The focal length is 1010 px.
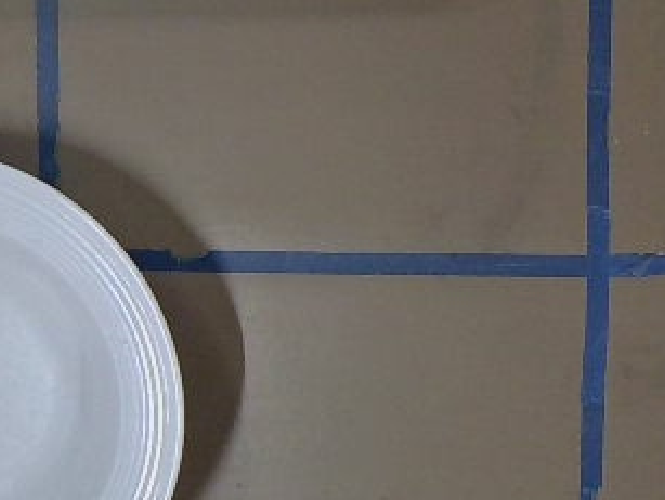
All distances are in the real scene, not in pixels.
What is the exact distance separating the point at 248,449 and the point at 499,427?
11.5 cm

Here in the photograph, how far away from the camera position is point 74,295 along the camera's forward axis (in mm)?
454

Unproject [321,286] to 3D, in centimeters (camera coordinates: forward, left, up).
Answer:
(45.9, 0.5, -1.6)

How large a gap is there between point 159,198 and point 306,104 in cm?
7.9

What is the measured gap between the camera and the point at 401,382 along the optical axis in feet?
1.51

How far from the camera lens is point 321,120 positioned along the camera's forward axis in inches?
17.57

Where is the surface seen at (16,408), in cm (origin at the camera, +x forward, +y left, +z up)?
(48.6, 14.0, -7.0)

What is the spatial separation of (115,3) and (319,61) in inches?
3.64

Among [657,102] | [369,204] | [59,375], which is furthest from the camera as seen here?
[59,375]

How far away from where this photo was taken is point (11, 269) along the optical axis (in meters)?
0.47

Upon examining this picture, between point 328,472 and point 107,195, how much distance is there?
160mm

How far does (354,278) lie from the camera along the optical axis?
0.46 meters

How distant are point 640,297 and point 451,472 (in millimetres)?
117

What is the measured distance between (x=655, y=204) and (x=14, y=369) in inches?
11.64

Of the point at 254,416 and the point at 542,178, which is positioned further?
the point at 254,416

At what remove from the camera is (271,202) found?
45.7 centimetres

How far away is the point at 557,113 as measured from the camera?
1.404 feet

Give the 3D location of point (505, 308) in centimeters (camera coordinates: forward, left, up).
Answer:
(44.7, -7.7, -2.6)

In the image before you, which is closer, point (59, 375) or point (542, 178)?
point (542, 178)

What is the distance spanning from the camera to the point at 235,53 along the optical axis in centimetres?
44.7

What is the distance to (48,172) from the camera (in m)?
0.47

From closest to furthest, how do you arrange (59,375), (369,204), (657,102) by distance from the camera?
(657,102)
(369,204)
(59,375)

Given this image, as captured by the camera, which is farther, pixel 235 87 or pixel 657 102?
pixel 235 87
